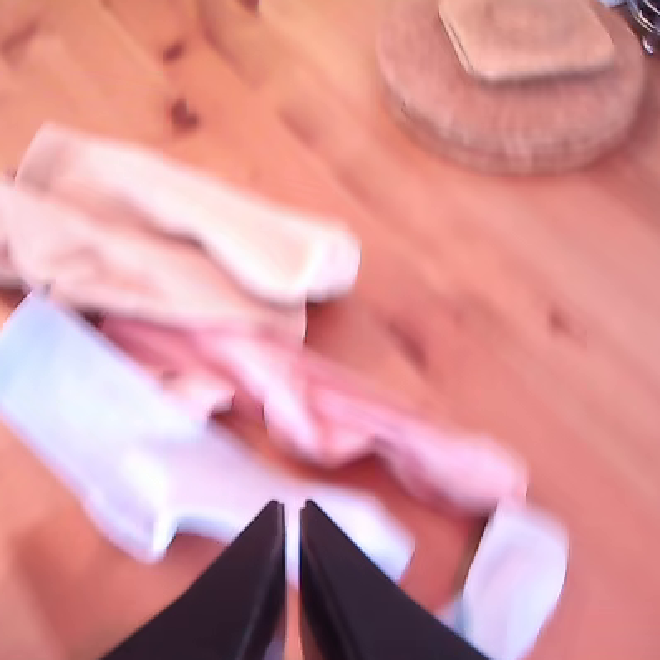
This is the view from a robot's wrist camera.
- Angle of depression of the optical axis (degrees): 54
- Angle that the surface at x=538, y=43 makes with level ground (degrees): 2
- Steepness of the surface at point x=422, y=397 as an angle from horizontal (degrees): 0
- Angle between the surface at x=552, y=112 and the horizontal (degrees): 13
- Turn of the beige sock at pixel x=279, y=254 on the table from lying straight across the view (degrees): 28
